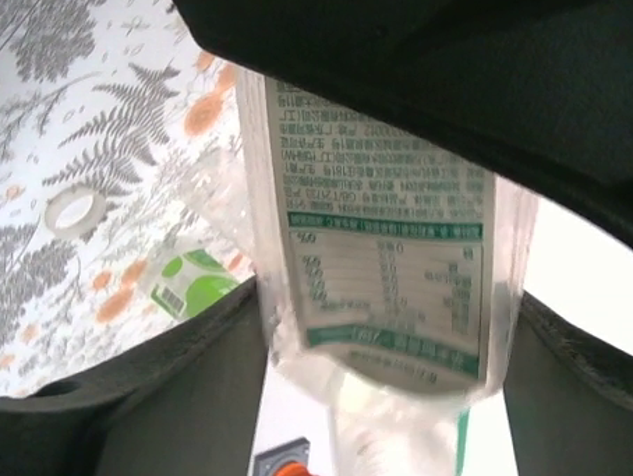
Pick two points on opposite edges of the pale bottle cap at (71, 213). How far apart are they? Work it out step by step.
Physical span ≈ 4.2 cm
Edges: (52, 233), (95, 190)
Span in the image = √((95 - 52)² + (233 - 190)²) = 61 px
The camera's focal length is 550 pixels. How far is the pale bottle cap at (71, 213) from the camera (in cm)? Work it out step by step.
Distance = focal length · physical span / span in the image = 550 · 4.2 / 61 = 37.9 cm
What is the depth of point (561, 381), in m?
0.090
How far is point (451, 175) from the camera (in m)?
0.097
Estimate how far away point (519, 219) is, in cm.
10.3
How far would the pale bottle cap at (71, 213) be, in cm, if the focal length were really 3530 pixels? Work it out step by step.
Distance = focal length · physical span / span in the image = 3530 · 4.2 / 61 = 243.0 cm
